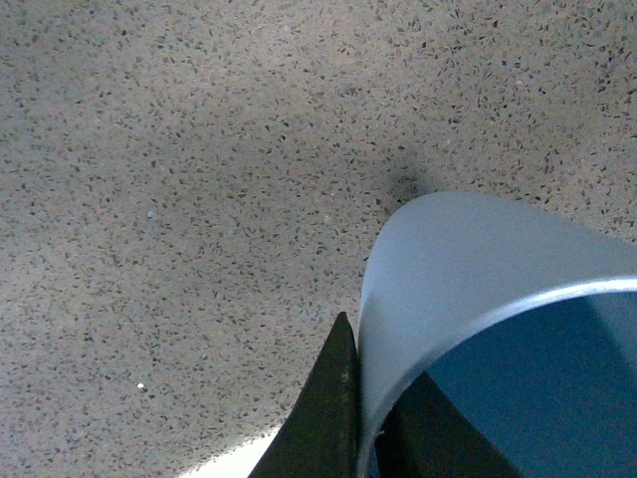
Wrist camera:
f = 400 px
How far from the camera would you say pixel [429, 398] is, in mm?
Pixel [429, 398] sits about 69 mm away.
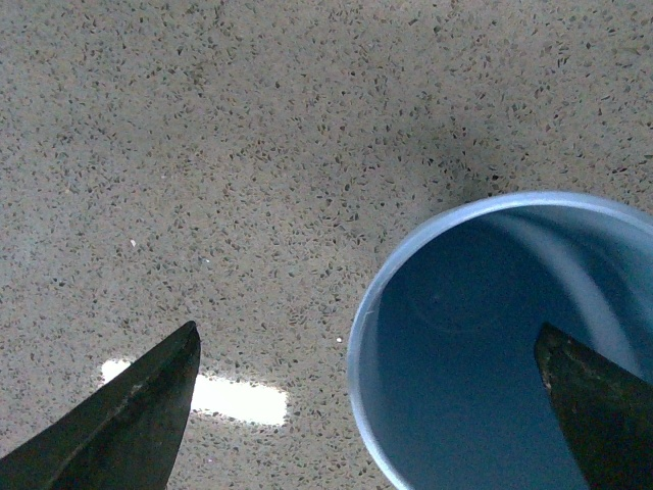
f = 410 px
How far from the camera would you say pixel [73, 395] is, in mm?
Pixel [73, 395] sits about 218 mm away.
